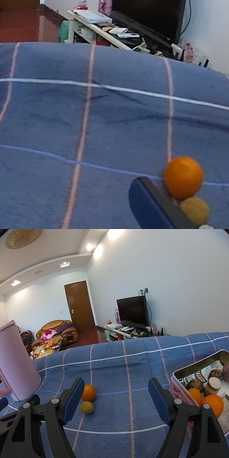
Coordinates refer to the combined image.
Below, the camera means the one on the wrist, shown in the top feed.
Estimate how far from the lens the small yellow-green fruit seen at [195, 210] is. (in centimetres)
around 17.9 centimetres

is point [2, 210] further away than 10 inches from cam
no

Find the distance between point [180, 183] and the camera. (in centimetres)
around 19.9 centimetres

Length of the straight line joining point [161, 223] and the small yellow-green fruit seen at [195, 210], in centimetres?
around 10.8 centimetres

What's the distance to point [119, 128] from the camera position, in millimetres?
around 253 millimetres

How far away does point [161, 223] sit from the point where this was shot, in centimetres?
around 8.7 centimetres

